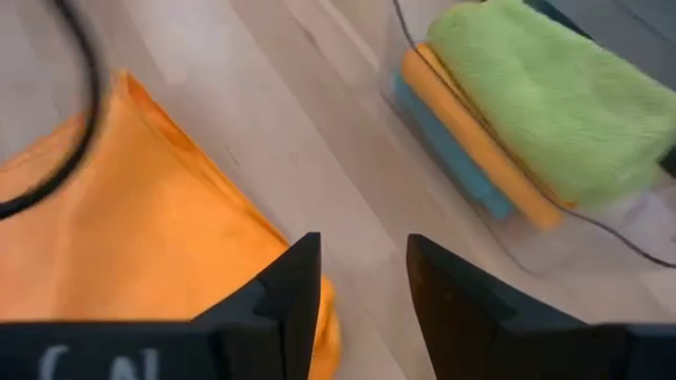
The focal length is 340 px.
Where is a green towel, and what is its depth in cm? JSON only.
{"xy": [581, 114], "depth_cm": 21.2}
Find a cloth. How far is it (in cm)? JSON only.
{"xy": [508, 177], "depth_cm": 23.0}
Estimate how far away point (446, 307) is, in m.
0.079
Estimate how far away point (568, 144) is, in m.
0.206
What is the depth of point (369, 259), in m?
0.260
